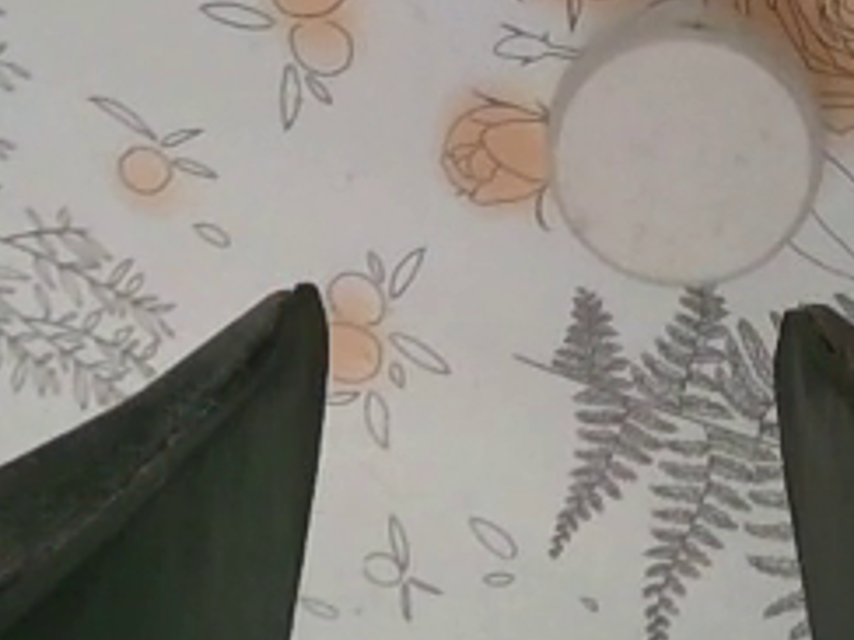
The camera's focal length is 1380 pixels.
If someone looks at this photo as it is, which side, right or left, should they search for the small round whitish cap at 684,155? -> right
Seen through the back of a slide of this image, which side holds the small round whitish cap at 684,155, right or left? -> left
